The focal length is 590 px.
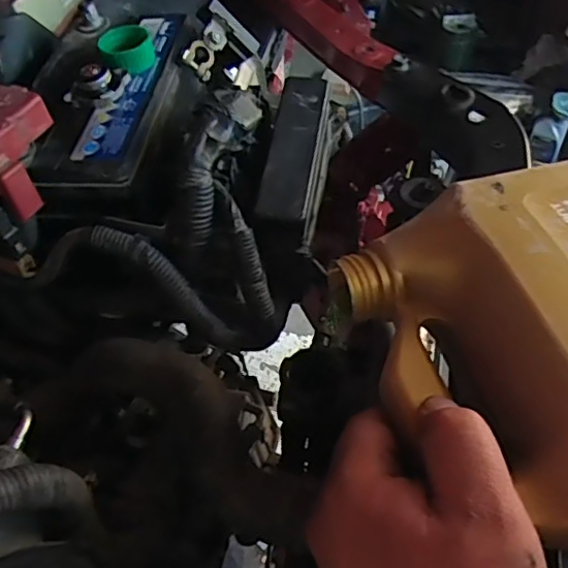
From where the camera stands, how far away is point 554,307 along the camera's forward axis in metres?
0.268

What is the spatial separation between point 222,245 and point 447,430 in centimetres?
29.4

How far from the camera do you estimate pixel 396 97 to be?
0.565m

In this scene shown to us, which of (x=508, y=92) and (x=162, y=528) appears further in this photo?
(x=508, y=92)

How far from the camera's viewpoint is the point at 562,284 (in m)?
0.274

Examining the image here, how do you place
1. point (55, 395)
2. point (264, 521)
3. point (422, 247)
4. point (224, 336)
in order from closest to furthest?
1. point (422, 247)
2. point (264, 521)
3. point (224, 336)
4. point (55, 395)

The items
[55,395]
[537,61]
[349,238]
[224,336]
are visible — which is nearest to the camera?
[224,336]

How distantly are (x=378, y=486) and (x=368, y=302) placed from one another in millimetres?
103

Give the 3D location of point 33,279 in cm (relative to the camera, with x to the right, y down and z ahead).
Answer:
(-19.1, -0.4, 45.3)

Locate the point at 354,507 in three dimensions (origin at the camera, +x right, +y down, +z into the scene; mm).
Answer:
(28, 89, 235)

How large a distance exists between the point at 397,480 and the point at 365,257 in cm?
12.2

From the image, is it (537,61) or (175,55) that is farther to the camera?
(537,61)

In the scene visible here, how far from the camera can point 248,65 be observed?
598 mm

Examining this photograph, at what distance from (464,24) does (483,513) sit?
2155 mm

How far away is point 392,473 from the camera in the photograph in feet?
0.817

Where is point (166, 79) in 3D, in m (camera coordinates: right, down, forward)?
(-0.102, -0.179, 0.518)

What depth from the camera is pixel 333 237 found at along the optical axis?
0.743m

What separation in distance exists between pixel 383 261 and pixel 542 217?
8.2cm

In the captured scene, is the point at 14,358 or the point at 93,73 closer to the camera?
the point at 93,73

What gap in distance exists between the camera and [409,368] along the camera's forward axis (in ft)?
0.943

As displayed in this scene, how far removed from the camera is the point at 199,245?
0.432m

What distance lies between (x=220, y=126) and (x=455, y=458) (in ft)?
0.988

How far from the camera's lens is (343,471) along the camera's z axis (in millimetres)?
252
